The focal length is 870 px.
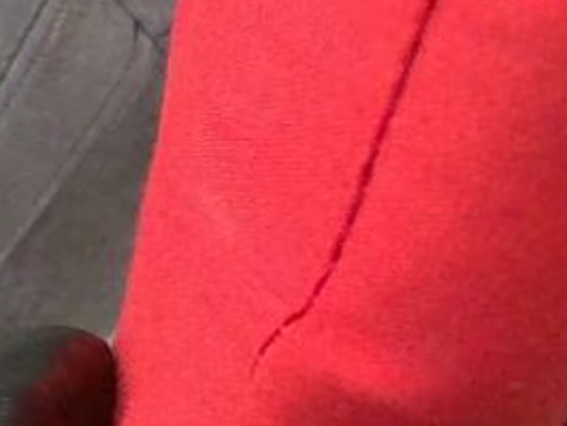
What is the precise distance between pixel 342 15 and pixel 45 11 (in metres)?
0.28

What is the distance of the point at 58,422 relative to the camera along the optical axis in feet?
0.25

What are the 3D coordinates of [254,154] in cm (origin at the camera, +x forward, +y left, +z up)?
(6.6, 0.2, 0.4)

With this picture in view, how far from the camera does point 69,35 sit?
32.5cm

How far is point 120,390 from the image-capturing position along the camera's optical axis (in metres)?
0.09

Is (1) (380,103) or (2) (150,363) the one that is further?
(2) (150,363)

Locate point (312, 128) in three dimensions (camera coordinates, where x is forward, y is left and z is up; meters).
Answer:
(0.062, -0.002, 0.006)

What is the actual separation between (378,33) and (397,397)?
2.5 cm

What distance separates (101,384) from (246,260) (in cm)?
2.8

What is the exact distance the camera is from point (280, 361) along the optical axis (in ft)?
0.21

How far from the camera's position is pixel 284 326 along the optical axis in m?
0.06

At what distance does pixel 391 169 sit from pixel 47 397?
39mm

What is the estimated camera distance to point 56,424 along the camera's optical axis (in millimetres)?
75

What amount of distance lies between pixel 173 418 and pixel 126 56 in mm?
279

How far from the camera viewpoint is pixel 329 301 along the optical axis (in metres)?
0.06

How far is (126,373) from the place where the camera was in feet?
0.27

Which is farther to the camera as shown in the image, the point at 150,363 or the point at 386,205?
the point at 150,363

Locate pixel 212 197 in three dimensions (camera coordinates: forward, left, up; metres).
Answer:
(0.071, 0.006, 0.001)

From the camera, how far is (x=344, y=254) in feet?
0.20

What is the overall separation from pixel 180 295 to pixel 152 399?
10 mm
